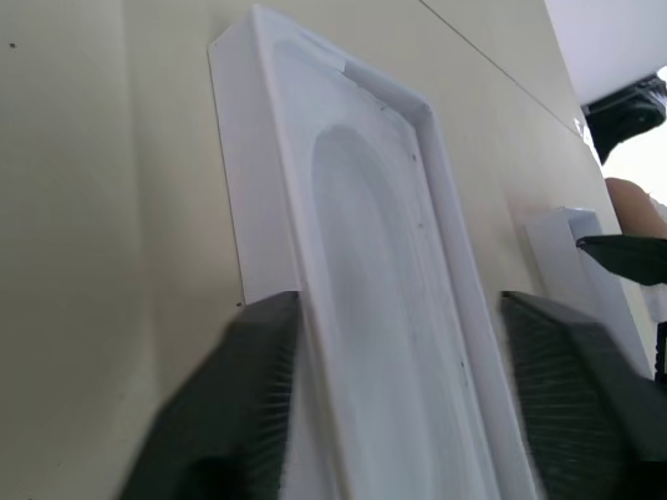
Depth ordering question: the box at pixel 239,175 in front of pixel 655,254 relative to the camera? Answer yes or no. yes
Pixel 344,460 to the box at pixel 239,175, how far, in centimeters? 7.1 centimeters
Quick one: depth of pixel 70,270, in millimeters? 92 millimeters
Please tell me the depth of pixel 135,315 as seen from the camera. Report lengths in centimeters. 9.8 centimeters
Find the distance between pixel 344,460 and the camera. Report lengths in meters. 0.096 meters
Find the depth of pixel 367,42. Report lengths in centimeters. 21.6 centimeters
